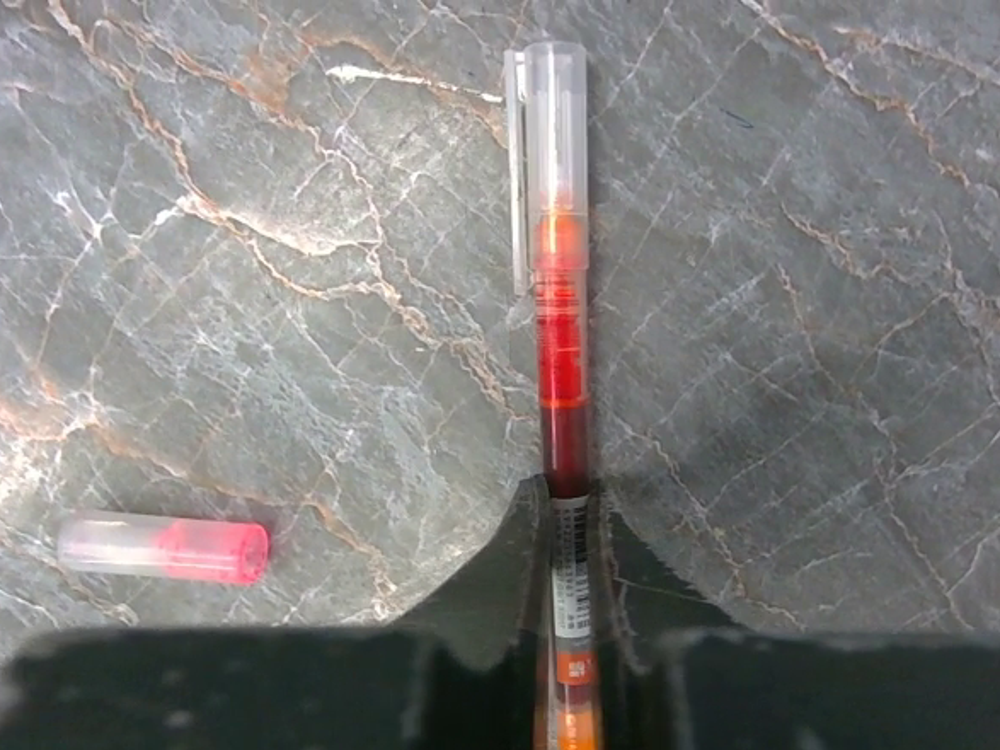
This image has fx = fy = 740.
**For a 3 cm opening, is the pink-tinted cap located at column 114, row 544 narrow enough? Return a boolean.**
true

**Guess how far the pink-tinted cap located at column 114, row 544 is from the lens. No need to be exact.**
15 cm

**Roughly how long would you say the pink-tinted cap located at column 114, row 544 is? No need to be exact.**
4 cm

